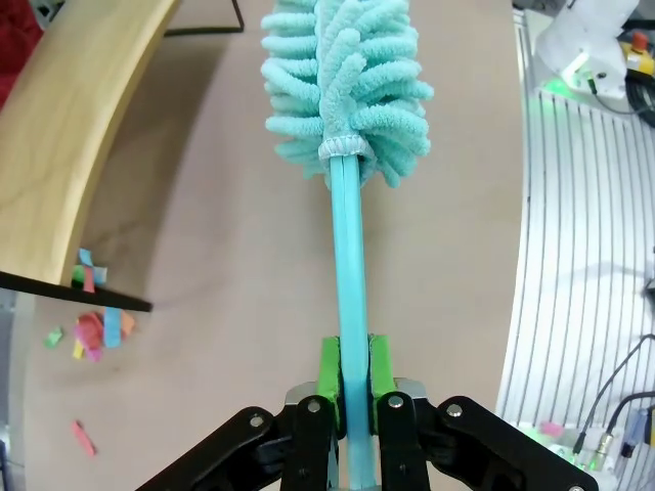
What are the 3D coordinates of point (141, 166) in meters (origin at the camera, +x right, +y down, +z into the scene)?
(-0.245, -0.110, 0.423)

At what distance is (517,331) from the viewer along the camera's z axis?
0.50 meters

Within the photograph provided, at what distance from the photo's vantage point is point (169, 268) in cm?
39.3

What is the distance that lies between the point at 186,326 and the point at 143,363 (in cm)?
7.2

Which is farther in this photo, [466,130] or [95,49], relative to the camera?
[466,130]

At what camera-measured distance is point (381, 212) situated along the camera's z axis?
0.40m

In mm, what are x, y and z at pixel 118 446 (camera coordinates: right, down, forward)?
(-259, 234, 351)

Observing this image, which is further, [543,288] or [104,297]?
[543,288]

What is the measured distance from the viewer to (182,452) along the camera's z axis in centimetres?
35.0

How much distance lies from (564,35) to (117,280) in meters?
0.82

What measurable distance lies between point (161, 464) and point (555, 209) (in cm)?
67.7

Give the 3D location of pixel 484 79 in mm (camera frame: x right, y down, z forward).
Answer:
(201, -231, 430)

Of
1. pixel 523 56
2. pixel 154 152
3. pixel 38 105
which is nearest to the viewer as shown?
pixel 38 105

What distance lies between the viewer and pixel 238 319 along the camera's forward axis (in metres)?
0.38

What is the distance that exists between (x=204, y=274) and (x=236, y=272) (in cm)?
3.8

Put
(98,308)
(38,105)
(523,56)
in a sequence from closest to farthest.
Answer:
(38,105), (98,308), (523,56)

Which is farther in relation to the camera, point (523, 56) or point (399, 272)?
point (523, 56)

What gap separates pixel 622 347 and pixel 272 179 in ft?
2.02

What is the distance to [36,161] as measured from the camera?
0.25 m

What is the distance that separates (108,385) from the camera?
36.7 centimetres

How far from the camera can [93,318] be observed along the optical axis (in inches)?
15.05

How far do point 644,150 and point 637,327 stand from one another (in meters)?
0.37

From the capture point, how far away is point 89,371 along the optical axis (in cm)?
37.1
